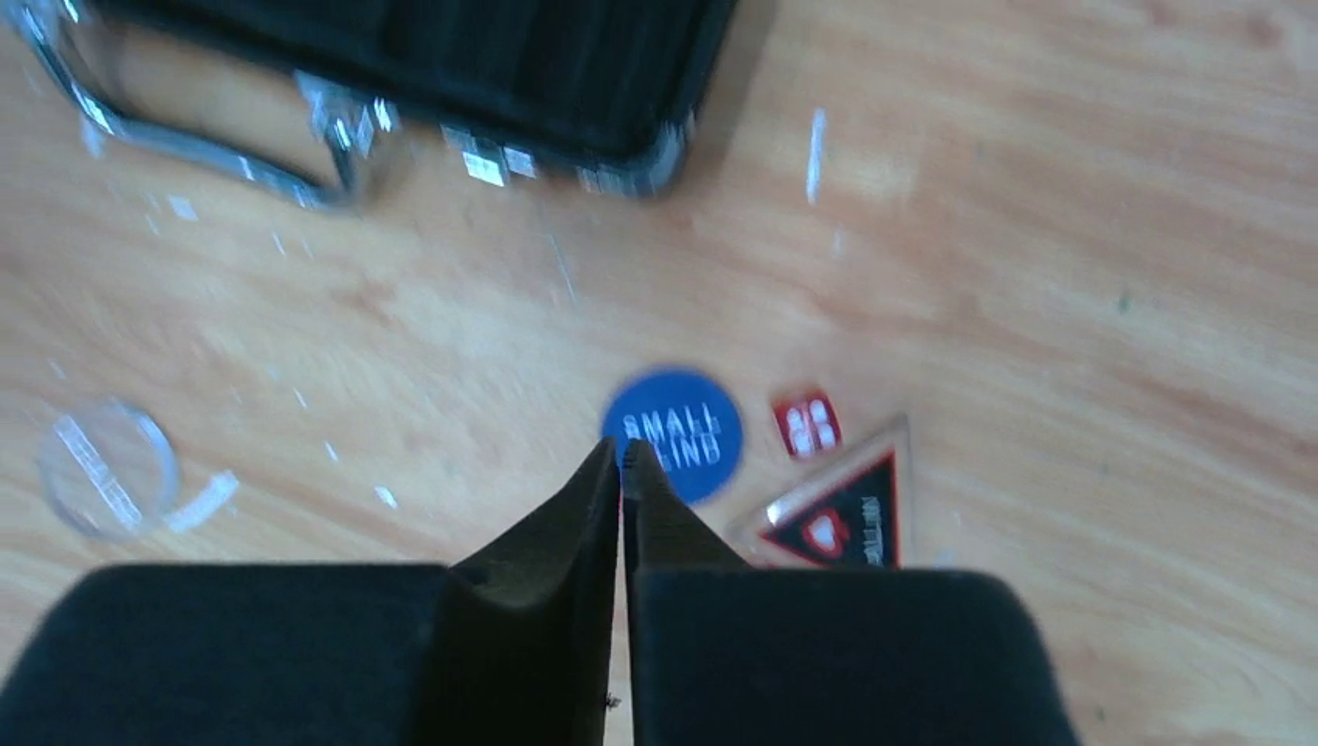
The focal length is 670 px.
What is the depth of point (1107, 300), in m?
0.210
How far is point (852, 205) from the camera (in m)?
0.214
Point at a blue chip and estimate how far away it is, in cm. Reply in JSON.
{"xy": [670, 411], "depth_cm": 22.2}
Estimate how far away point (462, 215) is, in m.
0.226
